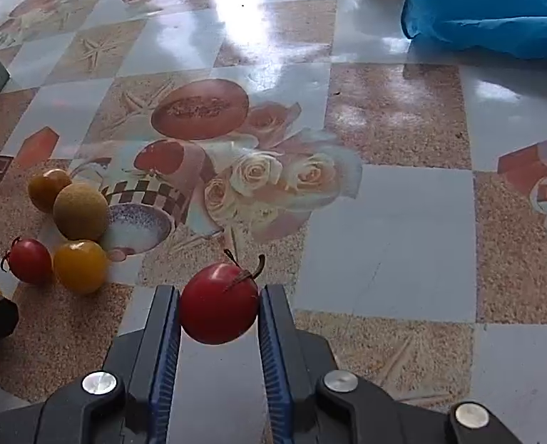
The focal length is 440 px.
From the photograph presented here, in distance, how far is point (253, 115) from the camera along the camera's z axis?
20.6 cm

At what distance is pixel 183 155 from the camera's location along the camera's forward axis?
7.96 inches

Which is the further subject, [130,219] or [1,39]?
[1,39]

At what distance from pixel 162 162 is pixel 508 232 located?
155 mm

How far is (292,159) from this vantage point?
188 millimetres

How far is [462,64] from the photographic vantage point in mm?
195

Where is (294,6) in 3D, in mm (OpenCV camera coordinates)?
(16, -131, 245)

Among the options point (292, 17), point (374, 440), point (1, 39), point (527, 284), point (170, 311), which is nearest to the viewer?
point (374, 440)

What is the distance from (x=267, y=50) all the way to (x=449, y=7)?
0.103 m

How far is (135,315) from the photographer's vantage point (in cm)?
16.4

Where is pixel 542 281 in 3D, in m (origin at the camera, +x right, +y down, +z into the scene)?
(0.099, 0.023, 0.138)

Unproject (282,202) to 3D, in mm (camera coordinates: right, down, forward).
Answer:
(3, -8, 178)

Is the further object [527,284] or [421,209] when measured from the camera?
[421,209]

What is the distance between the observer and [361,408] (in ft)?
0.242

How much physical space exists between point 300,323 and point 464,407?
0.274 feet

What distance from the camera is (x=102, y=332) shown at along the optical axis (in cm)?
16.3

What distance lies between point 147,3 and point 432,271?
27.1 centimetres

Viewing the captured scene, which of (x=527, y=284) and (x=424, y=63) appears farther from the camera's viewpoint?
(x=424, y=63)

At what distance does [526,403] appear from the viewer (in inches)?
4.71

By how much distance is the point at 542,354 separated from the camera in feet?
0.413

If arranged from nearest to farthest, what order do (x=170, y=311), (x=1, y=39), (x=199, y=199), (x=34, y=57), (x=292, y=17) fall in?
(x=170, y=311)
(x=199, y=199)
(x=292, y=17)
(x=34, y=57)
(x=1, y=39)

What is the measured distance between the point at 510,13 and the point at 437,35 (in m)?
0.050

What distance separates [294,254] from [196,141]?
78 mm
